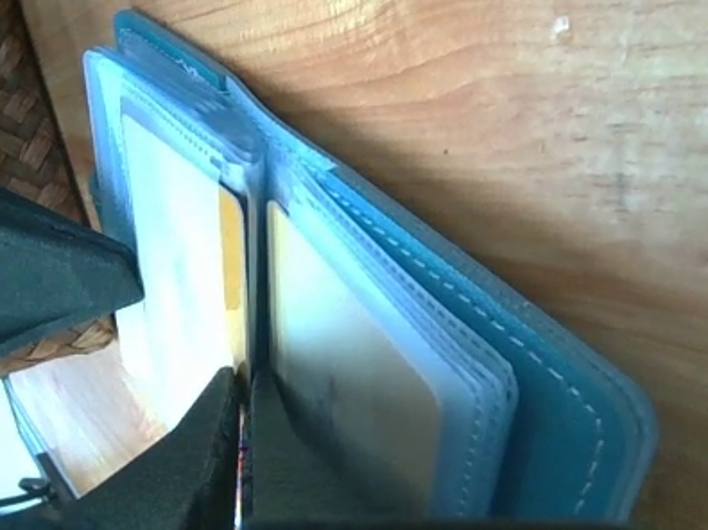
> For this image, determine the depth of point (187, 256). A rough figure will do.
It's about 15 centimetres away.
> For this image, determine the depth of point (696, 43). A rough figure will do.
It's about 7 centimetres away.
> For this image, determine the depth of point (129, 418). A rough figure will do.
It's about 33 centimetres away.
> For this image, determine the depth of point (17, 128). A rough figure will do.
It's about 27 centimetres away.
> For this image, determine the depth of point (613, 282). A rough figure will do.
It's about 9 centimetres away.
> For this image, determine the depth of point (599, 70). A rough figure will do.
It's about 8 centimetres away.
